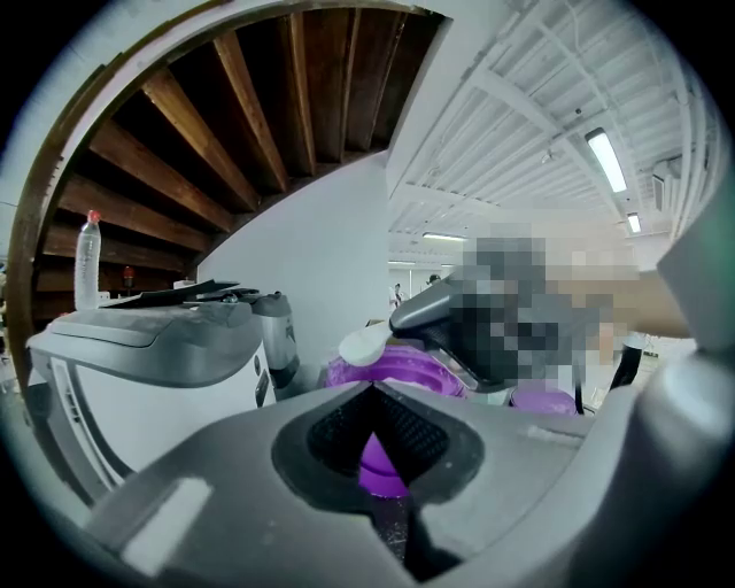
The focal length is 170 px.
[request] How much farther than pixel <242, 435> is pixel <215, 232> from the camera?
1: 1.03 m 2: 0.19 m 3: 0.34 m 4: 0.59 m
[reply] 1
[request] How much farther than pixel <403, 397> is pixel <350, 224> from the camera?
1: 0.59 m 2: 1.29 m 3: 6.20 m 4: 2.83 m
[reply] 2
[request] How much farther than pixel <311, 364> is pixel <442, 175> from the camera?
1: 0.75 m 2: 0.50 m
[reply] 2
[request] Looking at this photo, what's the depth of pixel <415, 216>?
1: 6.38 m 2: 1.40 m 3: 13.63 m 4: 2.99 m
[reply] 4
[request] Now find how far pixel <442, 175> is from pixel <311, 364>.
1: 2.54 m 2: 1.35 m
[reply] 1
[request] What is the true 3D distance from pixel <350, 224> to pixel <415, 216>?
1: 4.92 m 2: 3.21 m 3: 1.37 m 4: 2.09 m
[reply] 4
